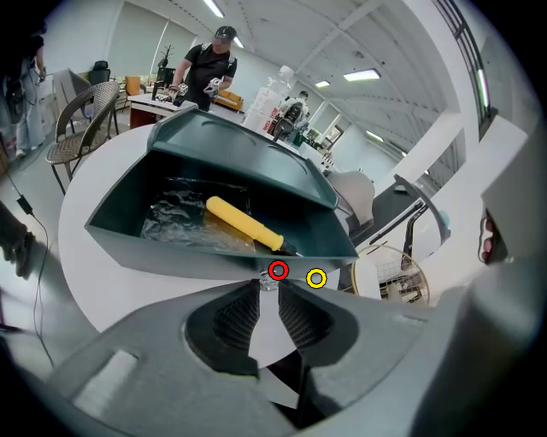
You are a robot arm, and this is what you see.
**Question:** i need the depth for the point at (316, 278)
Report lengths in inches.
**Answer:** 6.7 inches.

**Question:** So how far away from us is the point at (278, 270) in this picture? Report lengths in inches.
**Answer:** 4.8 inches.

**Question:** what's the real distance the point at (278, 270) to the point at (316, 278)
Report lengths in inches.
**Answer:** 3.3 inches.

